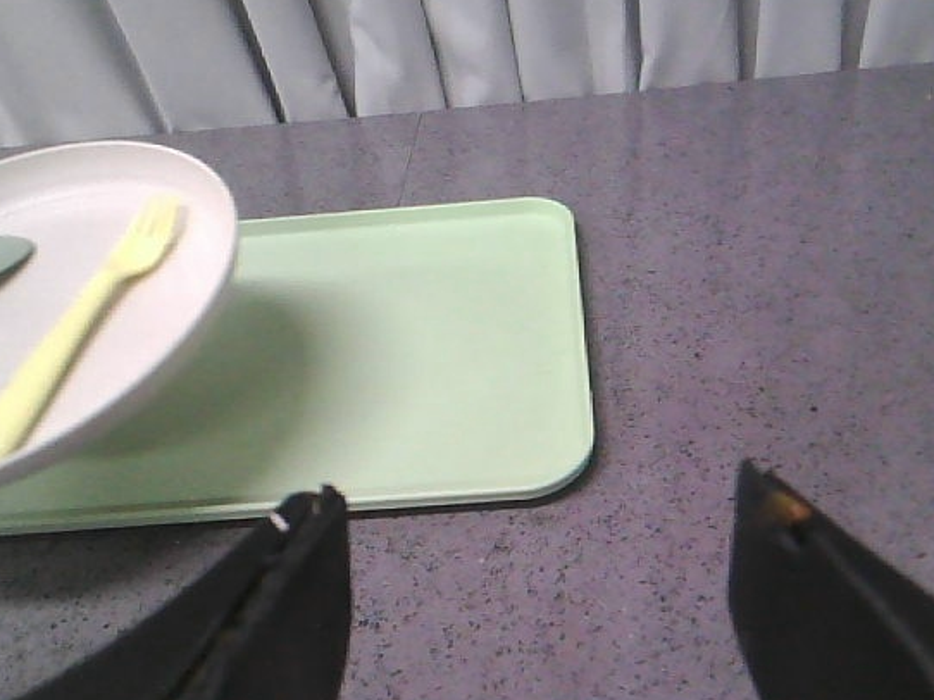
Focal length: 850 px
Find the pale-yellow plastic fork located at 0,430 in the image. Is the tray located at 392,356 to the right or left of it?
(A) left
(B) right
(B) right
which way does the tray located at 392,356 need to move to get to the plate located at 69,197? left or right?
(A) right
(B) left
(B) left
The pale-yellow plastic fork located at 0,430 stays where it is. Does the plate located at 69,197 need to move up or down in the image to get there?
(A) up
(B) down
(B) down
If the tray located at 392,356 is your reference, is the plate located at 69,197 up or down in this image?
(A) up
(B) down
(A) up
